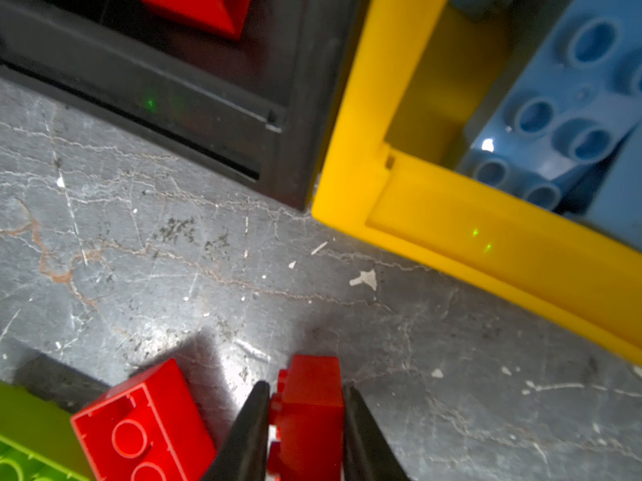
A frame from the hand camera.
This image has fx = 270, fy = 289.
Operator: How much distance separates the camera from the spot at x=403, y=335? I need it in centimeters.
Robot: Roughly 11.2 cm.
Operator: the depth at the spot at x=22, y=47? I need it in centimeters.
Robot: About 7.2 cm.
Operator: closest to cam between the spot at x=189, y=361 and the spot at x=162, y=66?
Robot: The spot at x=162, y=66, it seems.
